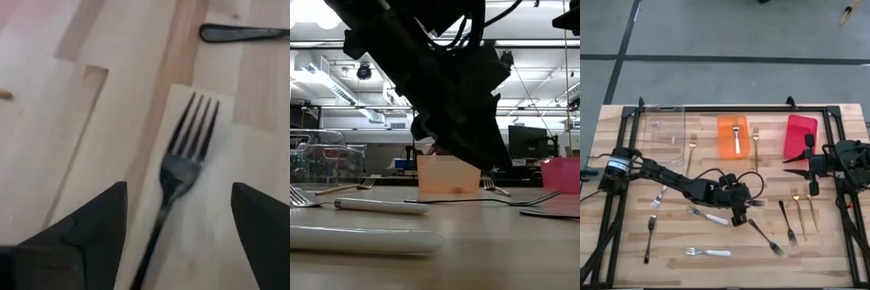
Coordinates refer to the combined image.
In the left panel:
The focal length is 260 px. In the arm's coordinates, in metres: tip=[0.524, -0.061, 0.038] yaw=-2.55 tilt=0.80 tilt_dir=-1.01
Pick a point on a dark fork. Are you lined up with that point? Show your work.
Dark fork: pixel (180, 164)
Spot straight below the gripper: (173, 212)
Offset right in the image ≈ 0.004 m
Offset up in the image ≈ 0.027 m
Image right, in the arm's axes = (cos(yaw), sin(yaw)) = (cos(-2.55), sin(-2.55)) = (-0.830, -0.558)
Image up, in the arm's axes = (-sin(yaw), cos(yaw)) = (0.558, -0.830)
Move = offset right × image right + offset up × image up = 0.004 × (-0.830, -0.558) + 0.027 × (0.558, -0.830) = (0.012, -0.025) m
New position = tip + move = (0.524, -0.061) + (0.012, -0.025) = (0.536, -0.086) m
Distance to move = √(0.012² + (-0.025)²) = 0.028 m
Lined up (within 0.02 m)? 0.028 ≥ 0.02, so no
